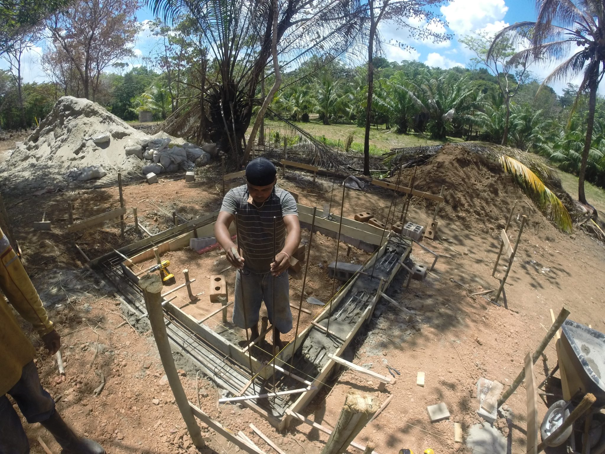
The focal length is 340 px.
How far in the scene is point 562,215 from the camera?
28.4ft

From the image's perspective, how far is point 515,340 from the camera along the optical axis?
4.22m

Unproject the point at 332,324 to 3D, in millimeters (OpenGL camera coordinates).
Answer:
(330, -1086, -3773)

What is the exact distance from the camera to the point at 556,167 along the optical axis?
18.4 meters

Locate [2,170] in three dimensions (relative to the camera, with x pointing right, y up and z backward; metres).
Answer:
(-8.01, 1.52, -9.05)

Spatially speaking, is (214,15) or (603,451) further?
(214,15)

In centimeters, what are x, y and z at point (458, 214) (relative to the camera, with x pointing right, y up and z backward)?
(364, 29, -793)

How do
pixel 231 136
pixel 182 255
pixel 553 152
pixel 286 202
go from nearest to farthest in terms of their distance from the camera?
pixel 286 202 → pixel 182 255 → pixel 231 136 → pixel 553 152

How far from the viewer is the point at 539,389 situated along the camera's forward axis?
3672mm

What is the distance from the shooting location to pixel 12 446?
72.1 inches

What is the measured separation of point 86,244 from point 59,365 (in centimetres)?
246

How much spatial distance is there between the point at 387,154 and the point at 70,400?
1079cm

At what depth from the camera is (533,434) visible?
249 cm

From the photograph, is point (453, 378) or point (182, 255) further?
point (182, 255)

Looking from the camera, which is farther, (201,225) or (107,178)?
(107,178)

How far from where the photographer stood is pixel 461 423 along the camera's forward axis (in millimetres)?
3010

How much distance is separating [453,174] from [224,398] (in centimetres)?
763

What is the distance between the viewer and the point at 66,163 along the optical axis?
28.5ft

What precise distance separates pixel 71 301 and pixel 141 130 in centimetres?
1053

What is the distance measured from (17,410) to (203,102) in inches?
348

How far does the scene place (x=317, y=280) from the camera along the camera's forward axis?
16.6ft

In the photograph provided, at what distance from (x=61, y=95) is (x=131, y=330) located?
953 inches

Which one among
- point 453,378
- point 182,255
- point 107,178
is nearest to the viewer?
point 453,378
